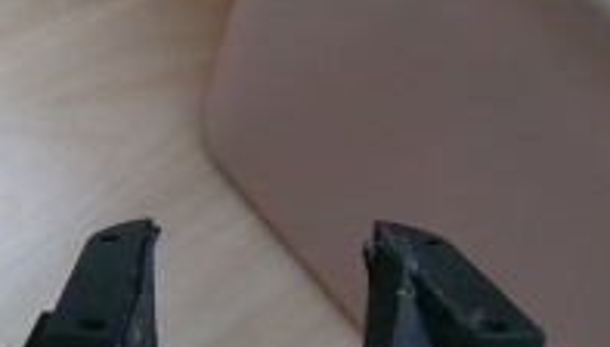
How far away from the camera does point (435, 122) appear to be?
0.15 m

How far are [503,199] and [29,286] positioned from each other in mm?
128

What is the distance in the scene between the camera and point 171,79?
0.23 m

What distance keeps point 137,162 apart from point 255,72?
0.05 metres

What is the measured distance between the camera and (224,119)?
0.680 feet

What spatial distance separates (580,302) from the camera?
15.0 cm

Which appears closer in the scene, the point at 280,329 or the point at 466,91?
the point at 466,91

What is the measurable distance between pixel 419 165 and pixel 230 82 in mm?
64

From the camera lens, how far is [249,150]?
0.672 feet

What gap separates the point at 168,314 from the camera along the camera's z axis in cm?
19.5

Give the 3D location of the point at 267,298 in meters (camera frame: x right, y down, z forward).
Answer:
(-0.012, 0.039, 0.208)

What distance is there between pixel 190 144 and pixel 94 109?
0.111ft

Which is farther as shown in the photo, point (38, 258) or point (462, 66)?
point (38, 258)

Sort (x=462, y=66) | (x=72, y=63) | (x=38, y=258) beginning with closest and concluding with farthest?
(x=462, y=66) < (x=38, y=258) < (x=72, y=63)

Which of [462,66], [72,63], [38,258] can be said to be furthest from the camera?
[72,63]

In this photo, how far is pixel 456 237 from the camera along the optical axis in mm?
164

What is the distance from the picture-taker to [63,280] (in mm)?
187

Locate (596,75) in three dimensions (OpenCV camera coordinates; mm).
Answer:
(48, -16, 124)

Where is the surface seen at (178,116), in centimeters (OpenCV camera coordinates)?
(-4.4, -1.9, 22.8)

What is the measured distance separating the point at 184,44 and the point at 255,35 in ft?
0.24

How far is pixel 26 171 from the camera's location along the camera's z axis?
0.654ft

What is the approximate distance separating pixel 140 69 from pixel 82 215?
60 mm
